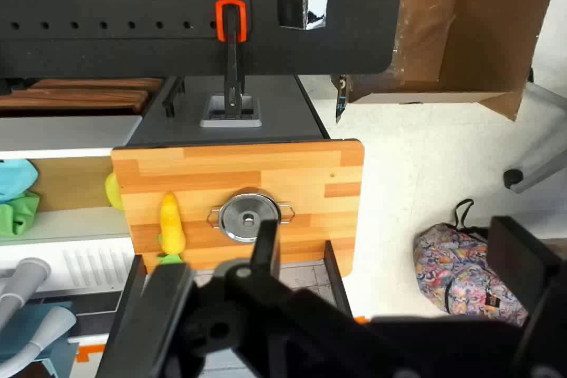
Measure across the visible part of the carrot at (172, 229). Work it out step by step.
Actual size ~ 10.2 cm
Edge pixels: (172, 193), (172, 255)
Size in the image = 255 - 193 = 62 px
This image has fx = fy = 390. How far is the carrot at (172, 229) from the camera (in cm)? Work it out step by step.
Depth = focal length * actual size / size in the image = 390 * 10.2 / 62 = 64.2 cm
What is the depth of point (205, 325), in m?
0.100
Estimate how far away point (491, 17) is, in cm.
90.4
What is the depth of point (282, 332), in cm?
9.1
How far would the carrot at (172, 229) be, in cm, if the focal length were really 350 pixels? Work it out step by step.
Depth = focal length * actual size / size in the image = 350 * 10.2 / 62 = 57.6 cm
